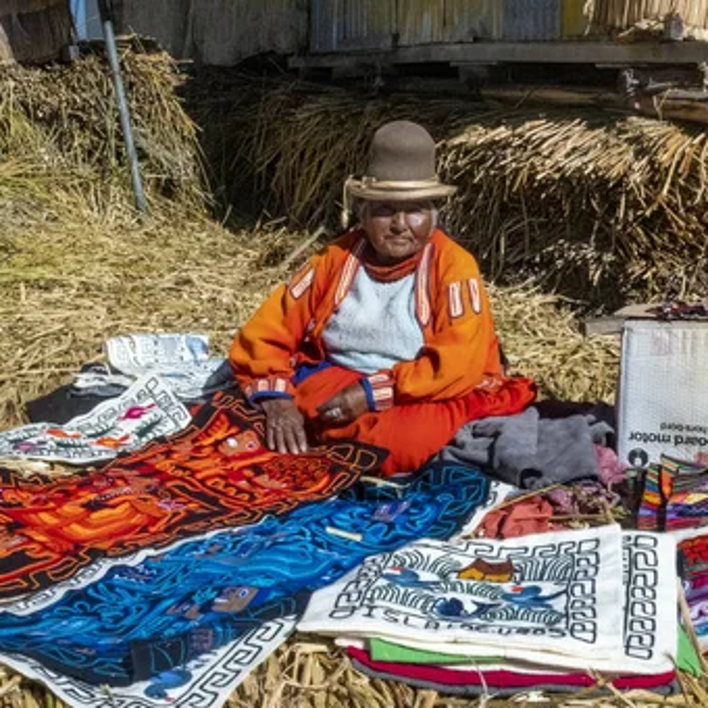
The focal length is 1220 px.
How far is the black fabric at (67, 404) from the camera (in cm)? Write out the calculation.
Edges: (24, 412), (122, 391)
Actual size ≈ 35.0 cm
Size in the image = √((122 - 24)² + (412 - 391)²) = 100 px
Depth = focal length · actual size / size in the image = 1220 · 35.0 / 100 = 427.0 cm
